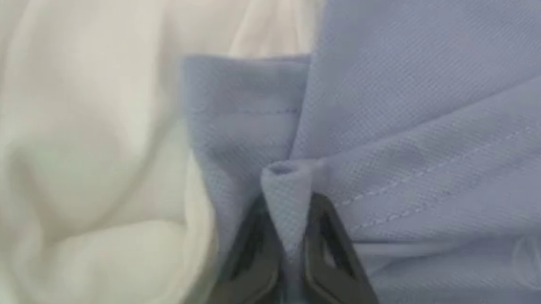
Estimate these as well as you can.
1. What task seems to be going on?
picking up or handling laundry
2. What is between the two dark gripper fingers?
a fold of blue fabric
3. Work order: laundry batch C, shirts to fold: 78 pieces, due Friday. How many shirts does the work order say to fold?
The work order says to fold 78 pieces.
4. I'm trying to figure out if the surface at (26, 188) or the surface at (428, 91) is closer to the camera. Which? Answer in a sentence.
Of the surface at (26, 188) and the surface at (428, 91), the lower depth value goes to the surface at (26, 188).
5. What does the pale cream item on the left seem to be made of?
It seems to be made of soft woven or knitted fabric.
6. What depth would a depth sensor at the camera report for the spot at (82, 143)? Answer in a sentence.
The photo places the spot at (82, 143) at a depth of 0.099 m.
